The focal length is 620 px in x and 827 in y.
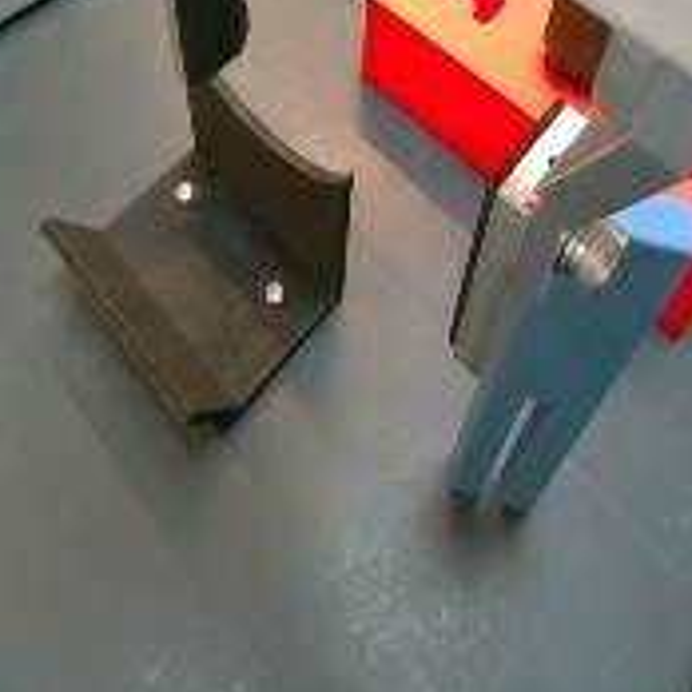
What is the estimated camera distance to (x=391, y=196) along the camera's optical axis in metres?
0.375

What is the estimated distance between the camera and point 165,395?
0.275m

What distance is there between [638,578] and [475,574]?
0.074 m

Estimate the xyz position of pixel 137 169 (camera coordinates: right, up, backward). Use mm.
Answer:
(-130, 82, -372)

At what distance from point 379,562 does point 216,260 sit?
0.149 m

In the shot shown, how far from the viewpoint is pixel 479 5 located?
1.289 ft

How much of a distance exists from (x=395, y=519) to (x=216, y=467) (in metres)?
0.088

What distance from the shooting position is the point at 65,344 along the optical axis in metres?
0.321

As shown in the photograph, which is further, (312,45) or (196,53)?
(312,45)

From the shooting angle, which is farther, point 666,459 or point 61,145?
point 61,145

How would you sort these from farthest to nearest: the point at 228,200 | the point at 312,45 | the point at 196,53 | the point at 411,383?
the point at 312,45 → the point at 228,200 → the point at 411,383 → the point at 196,53

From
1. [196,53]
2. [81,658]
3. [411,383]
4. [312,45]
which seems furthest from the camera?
[312,45]

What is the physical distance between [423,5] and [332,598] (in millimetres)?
260

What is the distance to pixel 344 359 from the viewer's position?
32.9cm

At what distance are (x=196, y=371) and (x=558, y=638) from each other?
187mm

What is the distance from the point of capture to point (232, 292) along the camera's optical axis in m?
0.333

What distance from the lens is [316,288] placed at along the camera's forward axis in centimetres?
33.7

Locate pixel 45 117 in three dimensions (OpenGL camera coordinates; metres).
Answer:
(-0.196, 0.112, -0.385)

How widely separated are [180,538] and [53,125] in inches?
8.99

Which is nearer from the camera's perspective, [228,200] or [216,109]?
[216,109]

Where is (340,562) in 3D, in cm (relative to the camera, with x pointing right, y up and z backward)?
(-0.3, -7.4, -28.8)

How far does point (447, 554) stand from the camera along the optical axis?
293 millimetres

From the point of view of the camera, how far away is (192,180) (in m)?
0.361
